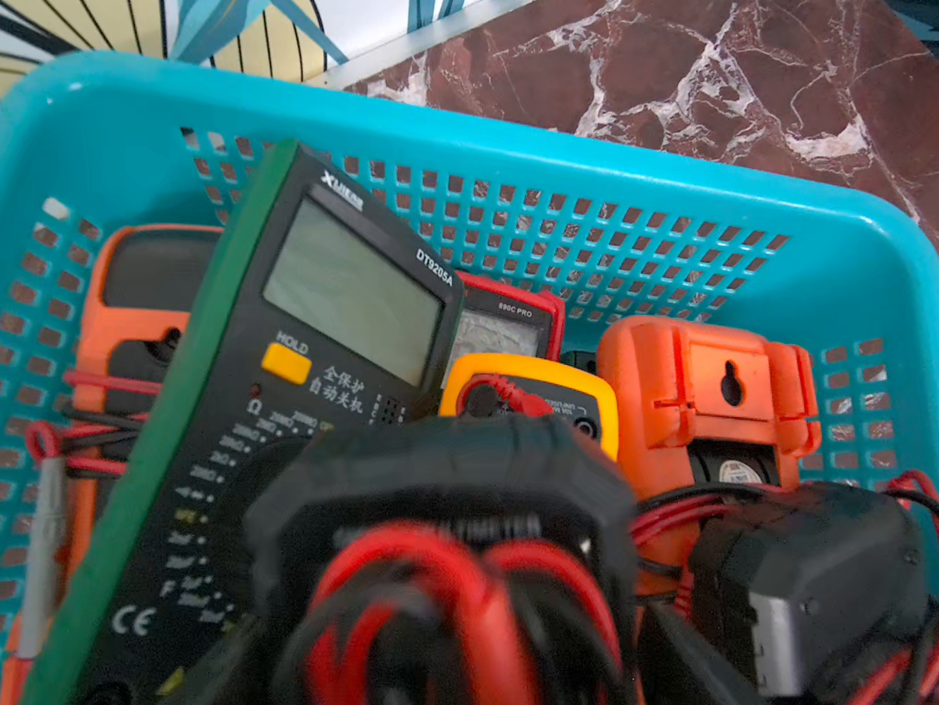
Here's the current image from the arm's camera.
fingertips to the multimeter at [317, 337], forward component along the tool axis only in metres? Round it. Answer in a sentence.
I'd say 0.07 m.
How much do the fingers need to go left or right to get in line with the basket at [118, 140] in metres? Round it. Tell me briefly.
Should be 0.13 m left.
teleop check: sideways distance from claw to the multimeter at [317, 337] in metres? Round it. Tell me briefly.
Best guess: 0.04 m left.
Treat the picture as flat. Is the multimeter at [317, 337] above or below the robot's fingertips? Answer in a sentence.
In the picture, the multimeter at [317, 337] is above the robot's fingertips.
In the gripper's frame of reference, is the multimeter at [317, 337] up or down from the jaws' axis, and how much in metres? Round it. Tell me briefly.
0.03 m up.
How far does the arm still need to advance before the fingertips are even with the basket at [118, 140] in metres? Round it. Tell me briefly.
Something like 0.14 m.
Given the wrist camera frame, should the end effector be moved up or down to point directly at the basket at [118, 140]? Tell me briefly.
Up, as the camera sees it.
